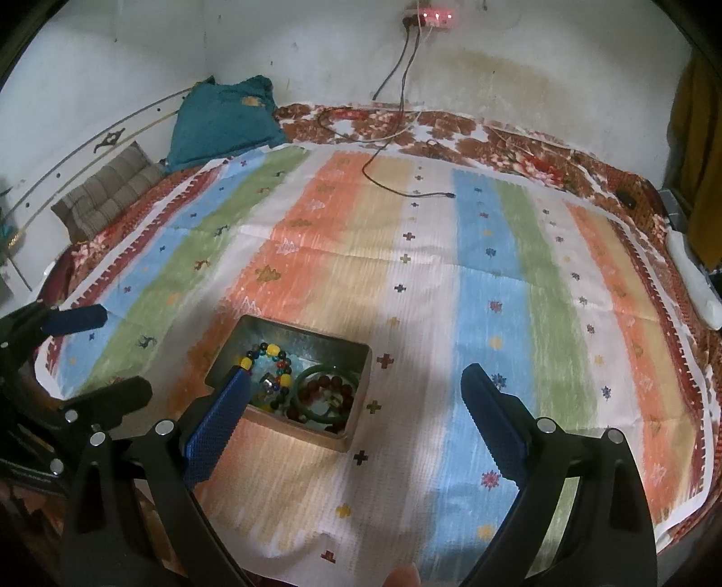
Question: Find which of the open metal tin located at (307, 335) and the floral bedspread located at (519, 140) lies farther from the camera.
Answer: floral bedspread

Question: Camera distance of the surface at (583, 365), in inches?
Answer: 11.5

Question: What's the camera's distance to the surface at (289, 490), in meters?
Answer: 0.207

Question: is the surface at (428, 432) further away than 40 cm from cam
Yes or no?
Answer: No

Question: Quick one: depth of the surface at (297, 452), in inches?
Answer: 9.4

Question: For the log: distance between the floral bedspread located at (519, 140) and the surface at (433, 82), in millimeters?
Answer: 367

